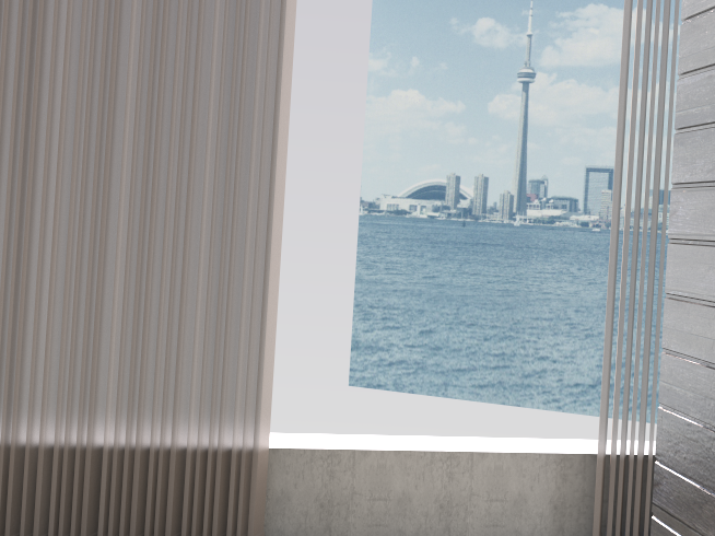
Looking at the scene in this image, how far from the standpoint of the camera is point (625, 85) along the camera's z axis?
2661mm

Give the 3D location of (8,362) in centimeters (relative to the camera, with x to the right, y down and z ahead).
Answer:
(-87, 23, 246)

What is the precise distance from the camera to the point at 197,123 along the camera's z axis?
2.49 metres

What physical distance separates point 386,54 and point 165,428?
105 ft

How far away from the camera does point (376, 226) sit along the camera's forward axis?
33.7m

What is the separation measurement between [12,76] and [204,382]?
912mm

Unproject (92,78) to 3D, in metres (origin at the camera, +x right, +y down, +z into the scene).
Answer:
(-0.67, -0.48, 2.45)

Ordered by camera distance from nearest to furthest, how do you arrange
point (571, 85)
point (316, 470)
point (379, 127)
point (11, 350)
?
point (11, 350) < point (316, 470) < point (571, 85) < point (379, 127)

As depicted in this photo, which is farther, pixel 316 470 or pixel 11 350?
pixel 316 470

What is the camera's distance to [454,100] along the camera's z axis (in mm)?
32531

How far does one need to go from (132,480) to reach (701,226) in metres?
1.54

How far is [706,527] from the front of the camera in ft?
6.52

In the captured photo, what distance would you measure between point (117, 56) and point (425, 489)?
1.42m

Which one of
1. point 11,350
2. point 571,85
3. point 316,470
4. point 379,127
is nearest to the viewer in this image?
point 11,350

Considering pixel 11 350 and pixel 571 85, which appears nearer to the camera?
pixel 11 350

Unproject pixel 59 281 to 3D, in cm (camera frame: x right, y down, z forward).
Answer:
(-75, 3, 248)

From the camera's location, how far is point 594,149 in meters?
30.8

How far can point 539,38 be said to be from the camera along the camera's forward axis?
31.4 metres

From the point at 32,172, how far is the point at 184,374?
0.64 meters

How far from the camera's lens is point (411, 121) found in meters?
33.1

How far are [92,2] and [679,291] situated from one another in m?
1.60

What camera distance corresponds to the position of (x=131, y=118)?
248cm

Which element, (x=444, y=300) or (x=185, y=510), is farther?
(x=444, y=300)
